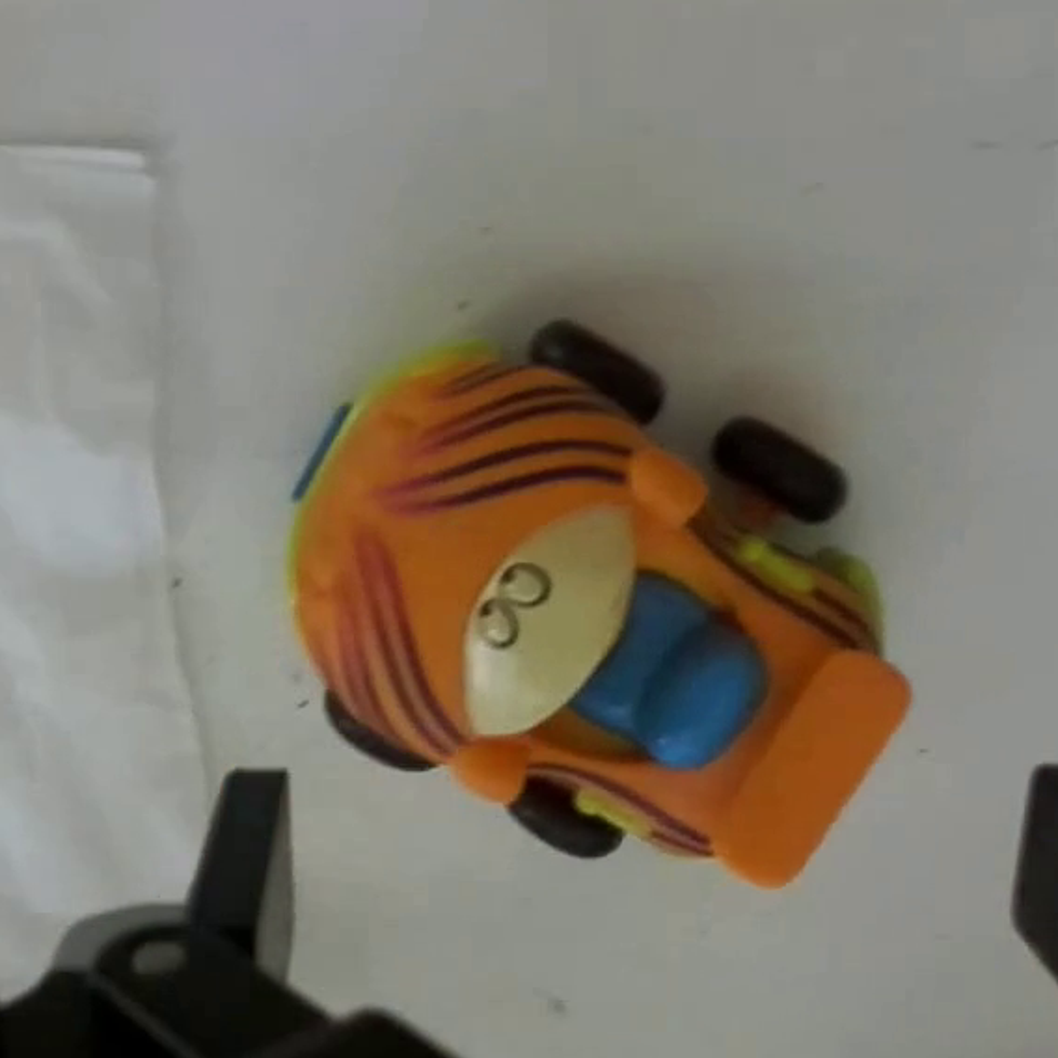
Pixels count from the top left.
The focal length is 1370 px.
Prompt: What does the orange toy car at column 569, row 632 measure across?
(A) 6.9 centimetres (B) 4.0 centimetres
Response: (A) 6.9 centimetres

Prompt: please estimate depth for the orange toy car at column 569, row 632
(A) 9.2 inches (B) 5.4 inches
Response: (A) 9.2 inches

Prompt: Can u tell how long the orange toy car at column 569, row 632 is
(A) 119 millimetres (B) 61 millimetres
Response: (A) 119 millimetres

